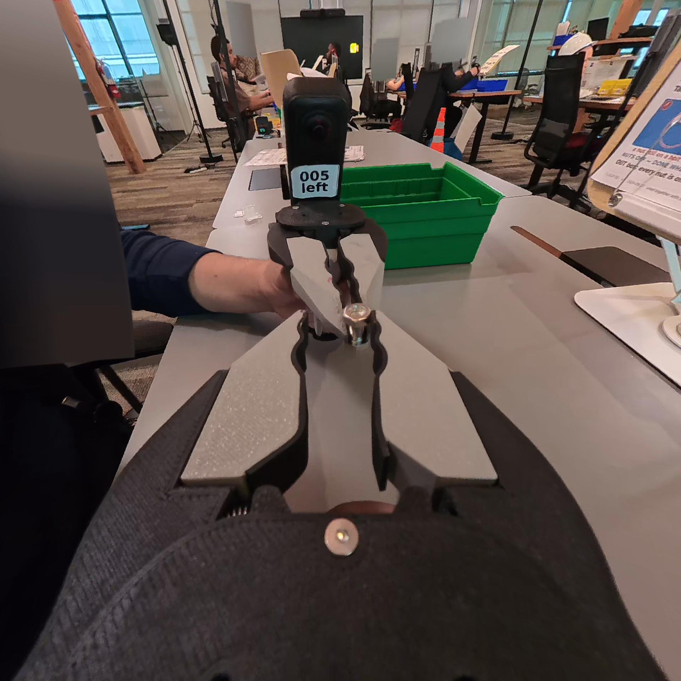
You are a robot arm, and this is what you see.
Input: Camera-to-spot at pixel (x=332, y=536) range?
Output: around 51 mm
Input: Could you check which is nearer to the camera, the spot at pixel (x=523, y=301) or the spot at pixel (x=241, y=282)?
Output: the spot at pixel (x=241, y=282)
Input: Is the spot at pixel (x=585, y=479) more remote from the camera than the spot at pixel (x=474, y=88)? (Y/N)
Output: N
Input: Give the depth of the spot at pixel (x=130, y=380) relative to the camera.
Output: around 1311 mm
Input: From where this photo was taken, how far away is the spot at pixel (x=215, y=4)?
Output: around 1430 mm
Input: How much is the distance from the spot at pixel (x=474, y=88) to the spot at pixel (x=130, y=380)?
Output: around 4815 mm
